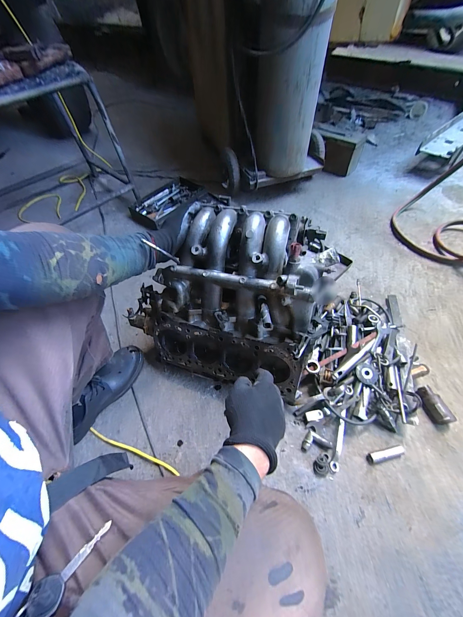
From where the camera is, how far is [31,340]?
329 mm

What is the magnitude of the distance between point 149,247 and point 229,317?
22.0 centimetres

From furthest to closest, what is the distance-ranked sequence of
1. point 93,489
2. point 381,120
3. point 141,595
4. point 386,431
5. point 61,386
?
point 381,120, point 386,431, point 61,386, point 93,489, point 141,595

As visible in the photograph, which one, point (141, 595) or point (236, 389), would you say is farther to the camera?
point (236, 389)

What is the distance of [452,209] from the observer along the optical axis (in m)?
1.057

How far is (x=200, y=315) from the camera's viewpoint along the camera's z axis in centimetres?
57.0

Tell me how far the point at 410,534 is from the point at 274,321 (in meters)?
0.508

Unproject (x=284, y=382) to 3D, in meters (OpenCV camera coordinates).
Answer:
(0.120, 0.167, 0.541)

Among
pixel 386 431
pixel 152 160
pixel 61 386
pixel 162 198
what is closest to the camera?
pixel 61 386

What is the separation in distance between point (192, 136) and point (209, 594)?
8.160 ft

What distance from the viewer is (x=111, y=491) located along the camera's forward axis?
12.27 inches

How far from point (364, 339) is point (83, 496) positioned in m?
0.663

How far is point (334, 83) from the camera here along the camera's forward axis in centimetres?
194.1

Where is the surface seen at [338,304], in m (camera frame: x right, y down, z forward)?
(0.351, -0.012, 0.790)

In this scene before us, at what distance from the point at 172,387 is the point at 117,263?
1.372 feet

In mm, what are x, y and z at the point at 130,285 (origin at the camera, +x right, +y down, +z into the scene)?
(-376, -86, 898)

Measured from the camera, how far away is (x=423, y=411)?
0.610 meters

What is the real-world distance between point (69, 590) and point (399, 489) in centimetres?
61.7

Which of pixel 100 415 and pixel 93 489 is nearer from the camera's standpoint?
pixel 93 489

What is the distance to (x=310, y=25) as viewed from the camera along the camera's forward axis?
70.4 cm

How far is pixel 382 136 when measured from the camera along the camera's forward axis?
146.8 cm

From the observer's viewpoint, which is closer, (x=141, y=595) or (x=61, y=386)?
(x=141, y=595)

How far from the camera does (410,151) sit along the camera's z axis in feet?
4.482
